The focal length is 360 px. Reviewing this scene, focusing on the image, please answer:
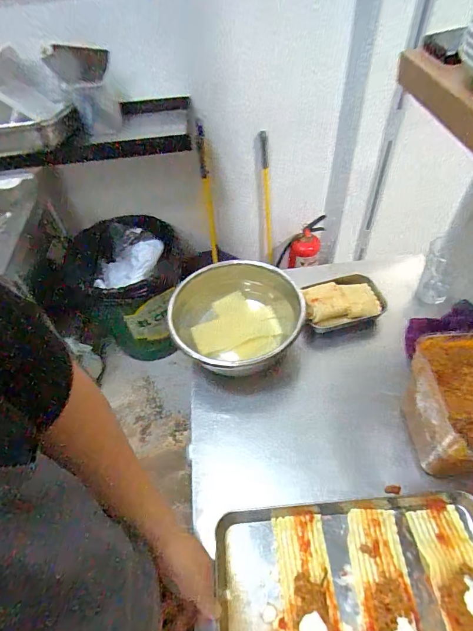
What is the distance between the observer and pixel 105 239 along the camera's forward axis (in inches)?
57.09

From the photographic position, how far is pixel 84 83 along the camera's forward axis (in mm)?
982

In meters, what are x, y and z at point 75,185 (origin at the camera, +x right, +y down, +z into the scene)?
(-0.630, -0.510, 1.425)

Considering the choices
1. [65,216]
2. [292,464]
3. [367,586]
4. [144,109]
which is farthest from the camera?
[65,216]

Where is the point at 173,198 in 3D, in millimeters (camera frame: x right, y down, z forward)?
(-248, -460, 1426)

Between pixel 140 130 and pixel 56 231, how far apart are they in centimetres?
58.4

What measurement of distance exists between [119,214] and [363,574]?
1.442 metres

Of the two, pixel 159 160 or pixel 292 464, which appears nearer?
pixel 292 464

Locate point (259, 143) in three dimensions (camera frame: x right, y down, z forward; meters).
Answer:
(0.080, -0.589, 1.249)

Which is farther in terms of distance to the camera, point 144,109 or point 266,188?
point 266,188

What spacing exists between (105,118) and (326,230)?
0.976m

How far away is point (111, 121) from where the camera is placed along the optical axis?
3.524ft

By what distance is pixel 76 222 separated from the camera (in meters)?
1.473

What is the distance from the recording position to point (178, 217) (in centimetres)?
150.2

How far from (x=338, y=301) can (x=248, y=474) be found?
1.272 ft

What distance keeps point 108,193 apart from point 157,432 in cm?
97.5

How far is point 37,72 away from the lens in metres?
1.004

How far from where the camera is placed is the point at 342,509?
56.6 centimetres

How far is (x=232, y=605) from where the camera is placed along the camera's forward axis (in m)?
0.516

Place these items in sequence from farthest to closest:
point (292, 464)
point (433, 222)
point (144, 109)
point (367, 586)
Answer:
1. point (433, 222)
2. point (144, 109)
3. point (292, 464)
4. point (367, 586)

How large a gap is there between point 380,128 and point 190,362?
1143mm

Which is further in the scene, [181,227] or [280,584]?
[181,227]

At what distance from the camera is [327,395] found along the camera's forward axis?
0.707m
